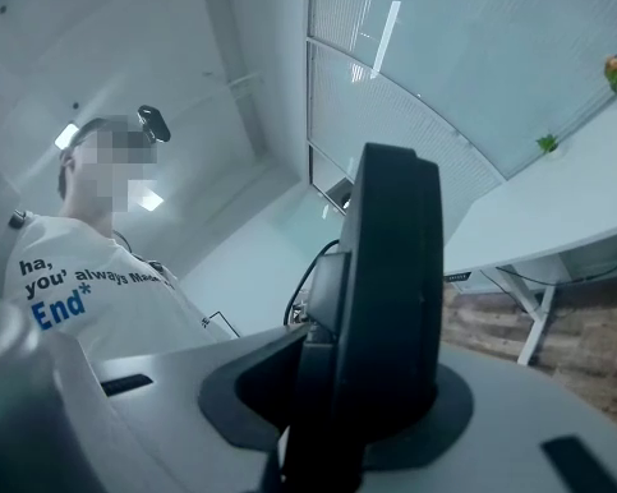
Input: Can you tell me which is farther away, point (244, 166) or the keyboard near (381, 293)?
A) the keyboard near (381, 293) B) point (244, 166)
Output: B
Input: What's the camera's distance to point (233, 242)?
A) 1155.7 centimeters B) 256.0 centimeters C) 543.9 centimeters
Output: B
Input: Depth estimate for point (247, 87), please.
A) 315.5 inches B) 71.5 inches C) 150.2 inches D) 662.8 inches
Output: B
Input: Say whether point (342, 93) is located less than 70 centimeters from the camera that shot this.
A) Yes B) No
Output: B
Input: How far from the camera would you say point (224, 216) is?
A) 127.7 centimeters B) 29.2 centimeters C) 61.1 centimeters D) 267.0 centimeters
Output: D
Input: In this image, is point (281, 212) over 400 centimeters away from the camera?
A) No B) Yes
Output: A
